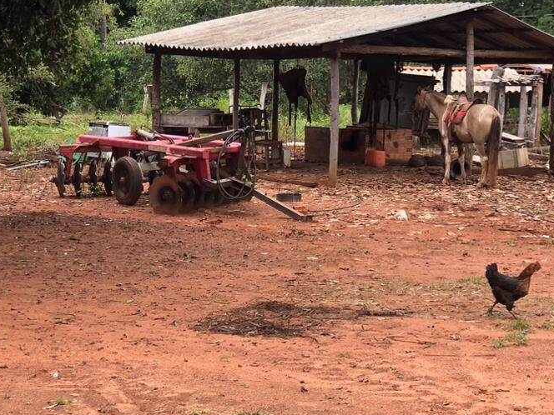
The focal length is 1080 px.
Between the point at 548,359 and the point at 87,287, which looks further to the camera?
the point at 87,287

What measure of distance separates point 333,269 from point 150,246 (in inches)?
97.1

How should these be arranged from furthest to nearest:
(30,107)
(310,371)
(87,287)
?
(30,107) → (87,287) → (310,371)

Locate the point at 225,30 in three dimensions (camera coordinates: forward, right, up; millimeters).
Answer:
(23485, -1120, 3867)

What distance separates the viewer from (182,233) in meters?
13.7

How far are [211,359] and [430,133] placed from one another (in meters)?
22.8

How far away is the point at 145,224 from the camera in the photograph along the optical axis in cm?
1435

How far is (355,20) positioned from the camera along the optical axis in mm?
21271

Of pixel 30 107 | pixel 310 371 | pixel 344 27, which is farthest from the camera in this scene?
pixel 30 107

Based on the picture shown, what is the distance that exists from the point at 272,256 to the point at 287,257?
20cm

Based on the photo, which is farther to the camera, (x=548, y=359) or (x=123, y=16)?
(x=123, y=16)

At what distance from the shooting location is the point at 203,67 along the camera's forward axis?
1197 inches

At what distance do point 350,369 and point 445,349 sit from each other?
0.90m

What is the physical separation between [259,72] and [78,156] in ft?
49.5

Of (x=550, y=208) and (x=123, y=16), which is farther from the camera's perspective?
(x=123, y=16)

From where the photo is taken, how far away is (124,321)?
338 inches

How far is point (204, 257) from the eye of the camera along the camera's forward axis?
11886 millimetres

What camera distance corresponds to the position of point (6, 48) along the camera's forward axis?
46.9ft

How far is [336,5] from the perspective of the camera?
31127mm

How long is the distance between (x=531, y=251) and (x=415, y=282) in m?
2.74

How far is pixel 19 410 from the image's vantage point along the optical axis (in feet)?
20.0

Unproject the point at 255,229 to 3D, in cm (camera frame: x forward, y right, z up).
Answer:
(1411, -28, -29)

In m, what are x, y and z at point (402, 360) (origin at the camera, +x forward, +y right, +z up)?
(7.37, 0.84, -1.03)
